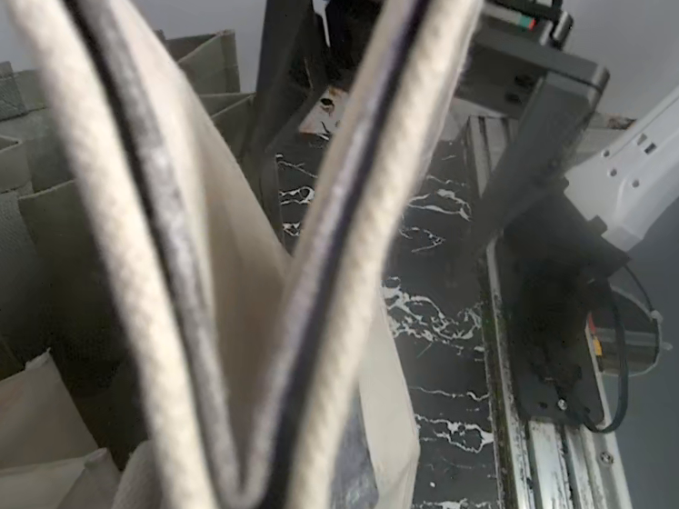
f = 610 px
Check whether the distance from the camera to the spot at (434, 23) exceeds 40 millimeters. yes
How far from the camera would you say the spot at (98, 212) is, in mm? 54 millimeters.
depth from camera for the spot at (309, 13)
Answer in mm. Depth: 254 millimeters.
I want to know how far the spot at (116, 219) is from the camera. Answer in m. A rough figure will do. It's roughly 0.05 meters from the lens.
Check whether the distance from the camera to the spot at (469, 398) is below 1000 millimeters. yes
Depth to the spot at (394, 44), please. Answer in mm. Close to 62 millimeters.
